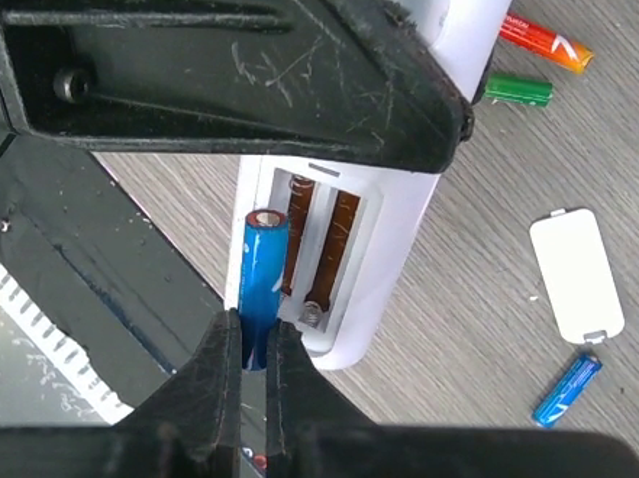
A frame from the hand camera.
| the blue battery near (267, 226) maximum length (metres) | 0.04 |
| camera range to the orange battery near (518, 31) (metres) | 0.23 |
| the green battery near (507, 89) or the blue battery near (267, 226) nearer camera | blue battery |
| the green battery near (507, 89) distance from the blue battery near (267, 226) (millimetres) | 165 |
